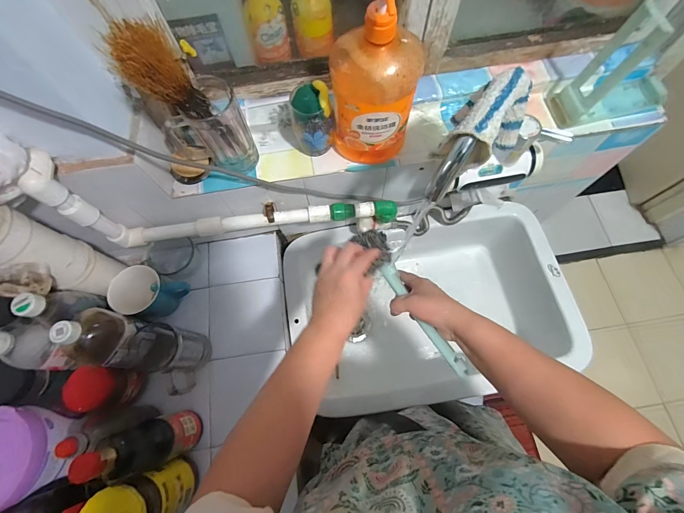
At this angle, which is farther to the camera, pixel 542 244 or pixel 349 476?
pixel 542 244

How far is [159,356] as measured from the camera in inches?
22.63

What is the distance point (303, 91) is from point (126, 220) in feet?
1.26

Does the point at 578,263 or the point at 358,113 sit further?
the point at 578,263

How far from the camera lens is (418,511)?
26.6 centimetres

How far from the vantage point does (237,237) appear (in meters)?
0.71

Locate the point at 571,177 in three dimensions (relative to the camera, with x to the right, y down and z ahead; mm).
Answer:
(511, -175, 707)

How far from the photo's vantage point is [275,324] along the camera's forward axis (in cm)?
65.1

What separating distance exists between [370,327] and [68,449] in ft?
2.05

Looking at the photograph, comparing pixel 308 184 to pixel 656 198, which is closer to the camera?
pixel 308 184

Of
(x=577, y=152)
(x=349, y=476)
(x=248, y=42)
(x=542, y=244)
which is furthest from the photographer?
(x=542, y=244)

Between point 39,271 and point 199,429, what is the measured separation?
1.184 feet

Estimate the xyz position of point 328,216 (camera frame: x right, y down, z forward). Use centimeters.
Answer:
(-2.6, -7.6, 60.0)

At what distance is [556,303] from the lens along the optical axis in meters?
0.68

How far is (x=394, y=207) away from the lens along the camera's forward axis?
2.040ft

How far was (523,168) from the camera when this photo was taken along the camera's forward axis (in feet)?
1.76

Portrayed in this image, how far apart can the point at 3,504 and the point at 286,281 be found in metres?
0.51

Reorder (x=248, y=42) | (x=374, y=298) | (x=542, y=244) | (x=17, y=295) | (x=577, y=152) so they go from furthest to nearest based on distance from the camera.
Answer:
(x=374, y=298) > (x=542, y=244) > (x=577, y=152) > (x=248, y=42) > (x=17, y=295)

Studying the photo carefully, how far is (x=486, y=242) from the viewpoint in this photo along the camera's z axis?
0.89 m

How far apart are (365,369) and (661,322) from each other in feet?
4.75

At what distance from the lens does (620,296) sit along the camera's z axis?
1.37m

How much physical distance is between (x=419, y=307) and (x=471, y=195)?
296 mm

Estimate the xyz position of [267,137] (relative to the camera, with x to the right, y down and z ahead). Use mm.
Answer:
(-134, -214, 573)
